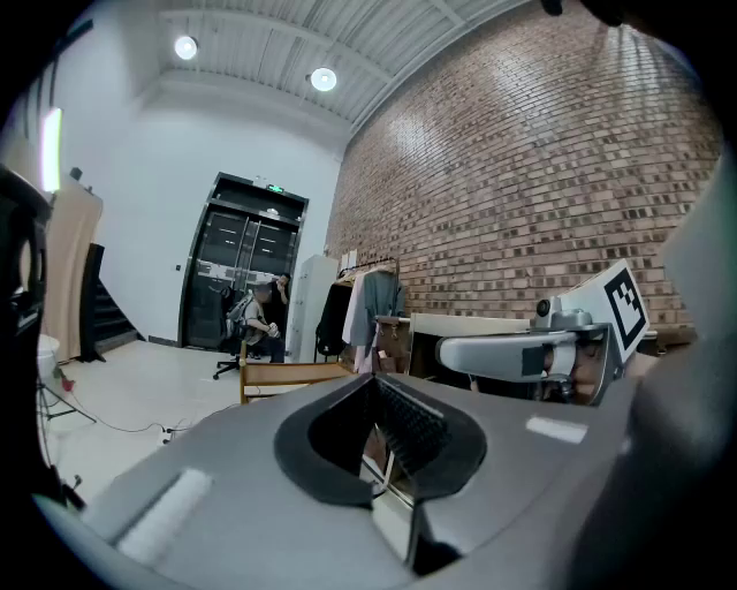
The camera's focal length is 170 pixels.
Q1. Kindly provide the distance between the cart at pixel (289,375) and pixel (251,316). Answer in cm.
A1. About 136.6 cm, straight-line.

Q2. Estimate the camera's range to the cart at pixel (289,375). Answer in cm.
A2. About 89.1 cm.

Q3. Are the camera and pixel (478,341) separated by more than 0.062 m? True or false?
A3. True.

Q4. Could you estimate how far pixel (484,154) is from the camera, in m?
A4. Its depth is about 0.976 m.

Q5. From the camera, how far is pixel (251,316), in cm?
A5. It's about 184.9 cm away.

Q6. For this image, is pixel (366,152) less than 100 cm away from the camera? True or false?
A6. False.

